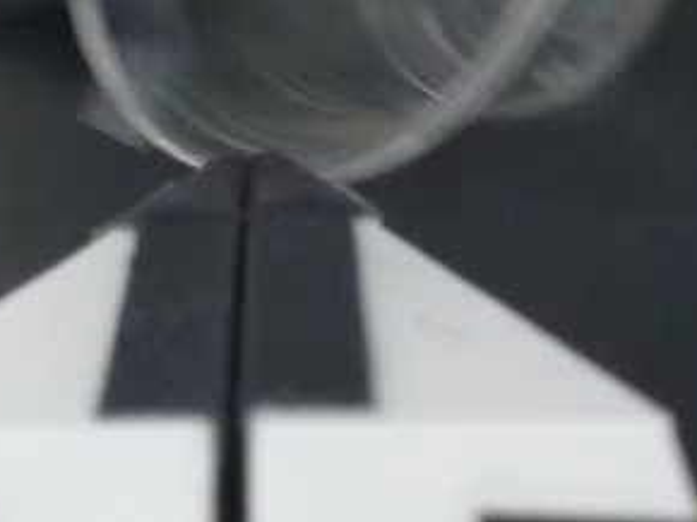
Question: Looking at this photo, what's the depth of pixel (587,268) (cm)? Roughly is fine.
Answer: Roughly 26 cm from the viewpoint.

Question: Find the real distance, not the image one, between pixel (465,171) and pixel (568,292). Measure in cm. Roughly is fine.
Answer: Straight line: 3 cm.

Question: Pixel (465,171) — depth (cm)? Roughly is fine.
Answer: I'd estimate 28 cm.

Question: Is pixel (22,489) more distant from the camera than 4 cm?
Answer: Yes.

